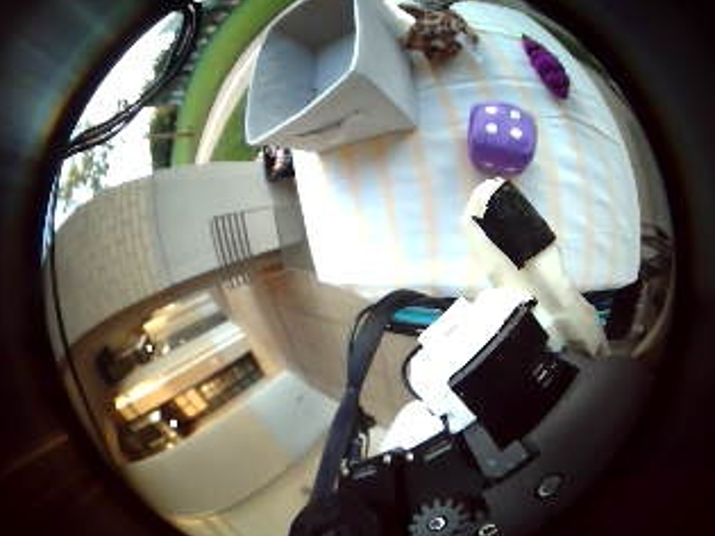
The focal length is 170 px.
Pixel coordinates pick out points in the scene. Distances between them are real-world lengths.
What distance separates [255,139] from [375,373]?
2.056m

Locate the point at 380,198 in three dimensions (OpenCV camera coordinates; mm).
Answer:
(39, -120, 285)

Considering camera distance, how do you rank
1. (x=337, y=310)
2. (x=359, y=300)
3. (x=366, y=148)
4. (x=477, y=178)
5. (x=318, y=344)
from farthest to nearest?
(x=318, y=344) > (x=337, y=310) > (x=359, y=300) > (x=366, y=148) > (x=477, y=178)

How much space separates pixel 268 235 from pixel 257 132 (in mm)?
1250

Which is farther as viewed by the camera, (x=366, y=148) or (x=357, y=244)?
(x=357, y=244)

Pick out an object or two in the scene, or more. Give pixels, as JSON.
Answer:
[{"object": "brown patterned toy", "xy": [436, 32]}, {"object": "grey fabric container", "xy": [325, 78]}]

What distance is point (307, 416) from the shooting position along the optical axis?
2437 mm

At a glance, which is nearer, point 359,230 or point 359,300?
point 359,230

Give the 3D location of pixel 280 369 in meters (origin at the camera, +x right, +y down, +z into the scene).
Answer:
(-1.983, 2.614, 3.824)

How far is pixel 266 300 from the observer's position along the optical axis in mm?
2724

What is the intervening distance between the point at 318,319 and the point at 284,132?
195.8 cm

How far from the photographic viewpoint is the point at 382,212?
290 mm

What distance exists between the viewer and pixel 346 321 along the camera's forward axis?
166.9cm

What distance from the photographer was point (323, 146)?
281 mm

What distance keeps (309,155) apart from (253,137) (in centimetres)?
14.7

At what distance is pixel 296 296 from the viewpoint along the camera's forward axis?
2073mm

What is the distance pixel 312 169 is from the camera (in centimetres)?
34.8

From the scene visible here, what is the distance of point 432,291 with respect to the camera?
0.285 metres
